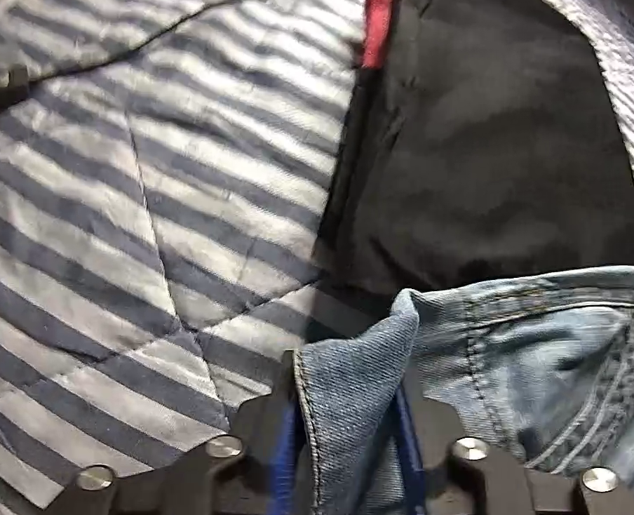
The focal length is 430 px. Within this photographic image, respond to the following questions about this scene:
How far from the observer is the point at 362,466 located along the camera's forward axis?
0.108m

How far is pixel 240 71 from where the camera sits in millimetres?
213

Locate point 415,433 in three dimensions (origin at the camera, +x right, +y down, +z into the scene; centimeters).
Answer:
(2.0, 3.7, 8.5)

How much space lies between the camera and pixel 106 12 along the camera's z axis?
0.205 m

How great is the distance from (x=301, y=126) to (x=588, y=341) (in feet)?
0.544

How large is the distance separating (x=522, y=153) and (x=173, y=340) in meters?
0.185

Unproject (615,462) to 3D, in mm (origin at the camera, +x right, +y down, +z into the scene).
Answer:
(144, 102, 157)

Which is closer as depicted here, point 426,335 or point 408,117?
point 426,335

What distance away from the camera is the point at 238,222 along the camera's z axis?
0.180 m

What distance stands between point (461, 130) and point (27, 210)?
0.200 metres

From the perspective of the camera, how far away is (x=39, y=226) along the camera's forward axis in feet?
0.506

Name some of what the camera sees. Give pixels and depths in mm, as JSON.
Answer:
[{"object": "jeans", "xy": [555, 370], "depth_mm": 141}]

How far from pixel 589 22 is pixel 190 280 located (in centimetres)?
59.2

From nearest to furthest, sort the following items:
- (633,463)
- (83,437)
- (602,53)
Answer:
(83,437) → (633,463) → (602,53)

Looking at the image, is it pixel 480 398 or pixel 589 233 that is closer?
pixel 480 398

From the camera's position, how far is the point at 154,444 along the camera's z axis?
137 millimetres

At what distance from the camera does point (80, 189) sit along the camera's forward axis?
16.6 cm

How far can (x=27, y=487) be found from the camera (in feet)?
0.375
